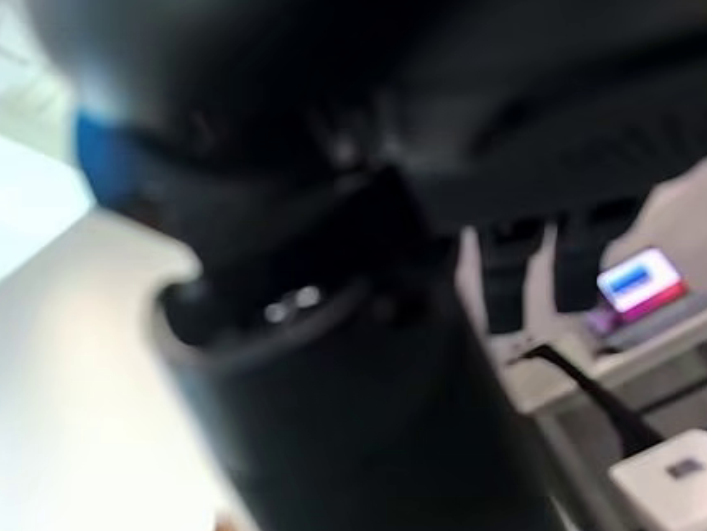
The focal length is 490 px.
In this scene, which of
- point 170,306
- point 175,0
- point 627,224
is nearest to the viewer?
point 175,0

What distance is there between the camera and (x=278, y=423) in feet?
0.198

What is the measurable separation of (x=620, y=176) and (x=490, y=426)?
0.039 metres

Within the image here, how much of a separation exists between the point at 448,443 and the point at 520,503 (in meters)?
0.020

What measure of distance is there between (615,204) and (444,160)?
2.44 inches

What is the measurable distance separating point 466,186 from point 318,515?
54 millimetres

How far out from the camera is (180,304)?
6.5 centimetres

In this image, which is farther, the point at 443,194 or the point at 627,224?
the point at 627,224

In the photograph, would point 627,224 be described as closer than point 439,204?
No

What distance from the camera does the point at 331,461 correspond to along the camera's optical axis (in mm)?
63

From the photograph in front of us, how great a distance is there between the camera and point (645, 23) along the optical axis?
0.047m

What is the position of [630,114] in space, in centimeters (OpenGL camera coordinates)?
(3.0, 1.6, -5.5)

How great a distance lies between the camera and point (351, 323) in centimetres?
6.1

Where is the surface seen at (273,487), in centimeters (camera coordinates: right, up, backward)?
(-1.2, -3.3, -7.1)

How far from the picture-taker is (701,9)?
46mm

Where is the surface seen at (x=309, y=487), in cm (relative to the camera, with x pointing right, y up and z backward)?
(-0.6, -3.1, -6.6)

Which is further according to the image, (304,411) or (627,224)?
(627,224)

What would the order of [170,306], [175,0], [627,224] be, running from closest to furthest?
[175,0] → [170,306] → [627,224]

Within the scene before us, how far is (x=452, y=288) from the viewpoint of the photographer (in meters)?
0.069

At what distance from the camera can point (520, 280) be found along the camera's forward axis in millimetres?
145

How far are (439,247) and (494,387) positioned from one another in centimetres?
2.5

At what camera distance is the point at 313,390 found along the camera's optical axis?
6.0 centimetres
